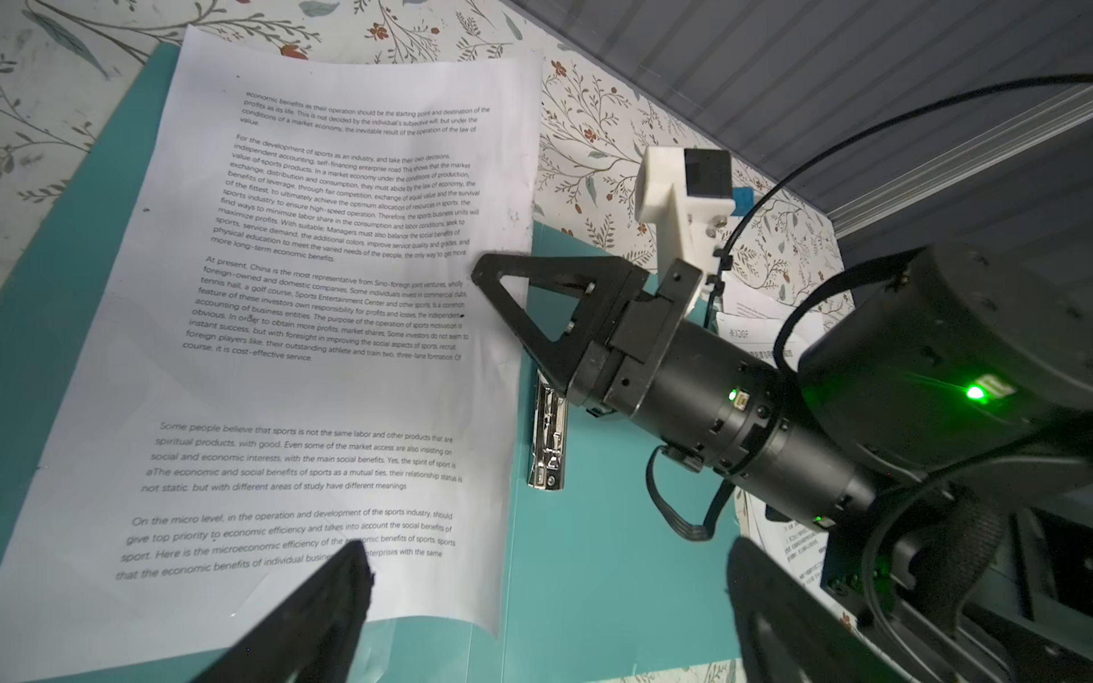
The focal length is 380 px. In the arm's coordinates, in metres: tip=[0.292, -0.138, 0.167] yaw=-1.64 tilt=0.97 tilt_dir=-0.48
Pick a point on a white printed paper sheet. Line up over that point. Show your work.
White printed paper sheet: pixel (331, 383)
Going straight down, the gripper lands at: (406, 534)
Offset right in the image ≈ -0.051 m
Offset up in the image ≈ 0.074 m
Image right, in the arm's axes = (cos(yaw), sin(yaw)) = (cos(-1.64), sin(-1.64)) = (-0.069, -0.998)
Image up, in the arm's axes = (-sin(yaw), cos(yaw)) = (0.998, -0.069)
Move = offset right · image right + offset up · image up = -0.051 · (-0.069, -0.998) + 0.074 · (0.998, -0.069) = (0.077, 0.046) m
Target = tip + move = (0.292, -0.138) + (0.077, 0.046) = (0.369, -0.092) m
Length of the move = √(0.077² + 0.046²) = 0.090 m
Lined up to begin with (within 0.02 m)? 0.090 ≥ 0.02, so no
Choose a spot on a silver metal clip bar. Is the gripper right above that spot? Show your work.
Silver metal clip bar: pixel (546, 437)
Going straight down, the gripper lands at: (406, 534)
Offset right in the image ≈ 0.089 m
Offset up in the image ≈ 0.056 m
Image right, in the arm's axes = (cos(yaw), sin(yaw)) = (cos(-1.64), sin(-1.64)) = (-0.069, -0.998)
Image up, in the arm's axes = (-sin(yaw), cos(yaw)) = (0.998, -0.069)
Move = offset right · image right + offset up · image up = 0.089 · (-0.069, -0.998) + 0.056 · (0.998, -0.069) = (0.050, -0.093) m
Target = tip + move = (0.292, -0.138) + (0.050, -0.093) = (0.342, -0.231) m
Length of the move = √(0.050² + (-0.093)²) = 0.106 m
Lined up (within 0.02 m)? 0.106 ≥ 0.02, so no
